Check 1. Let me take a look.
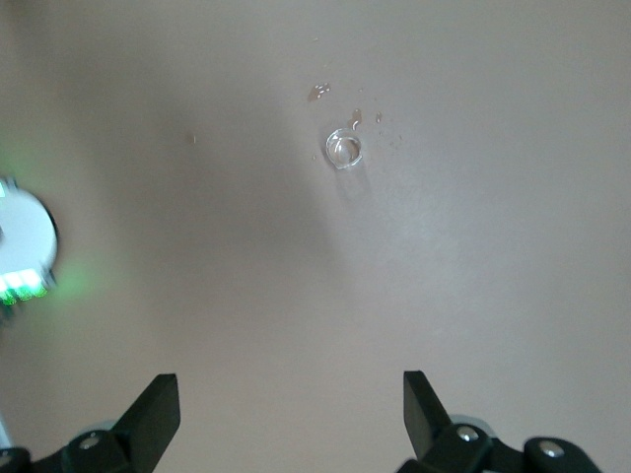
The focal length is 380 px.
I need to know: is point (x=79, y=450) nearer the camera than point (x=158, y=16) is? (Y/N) Y.
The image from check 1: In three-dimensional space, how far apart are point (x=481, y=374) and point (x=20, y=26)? Roughly 35.8 inches.
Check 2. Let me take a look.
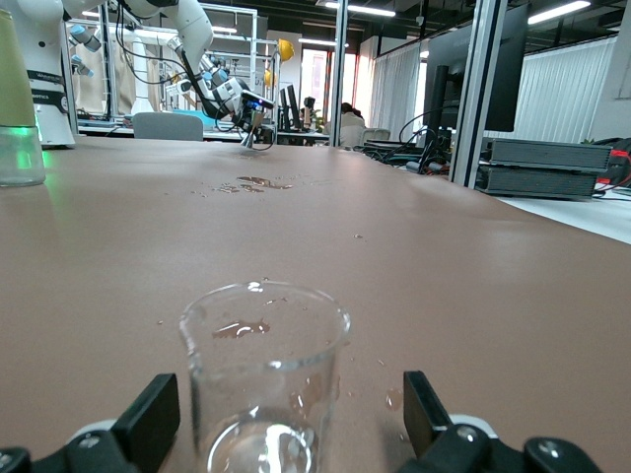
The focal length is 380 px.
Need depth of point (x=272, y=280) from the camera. Roughly 11.7 inches.
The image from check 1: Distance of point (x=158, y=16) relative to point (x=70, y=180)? Roughly 11.8 inches.
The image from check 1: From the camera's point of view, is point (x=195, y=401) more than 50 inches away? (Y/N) N.
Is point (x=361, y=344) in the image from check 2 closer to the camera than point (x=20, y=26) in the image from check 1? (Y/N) Y.
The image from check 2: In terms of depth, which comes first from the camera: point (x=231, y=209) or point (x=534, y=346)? Point (x=534, y=346).
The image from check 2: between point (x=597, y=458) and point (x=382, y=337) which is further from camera Point (x=382, y=337).
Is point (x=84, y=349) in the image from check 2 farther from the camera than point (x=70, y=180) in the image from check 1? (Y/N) N.
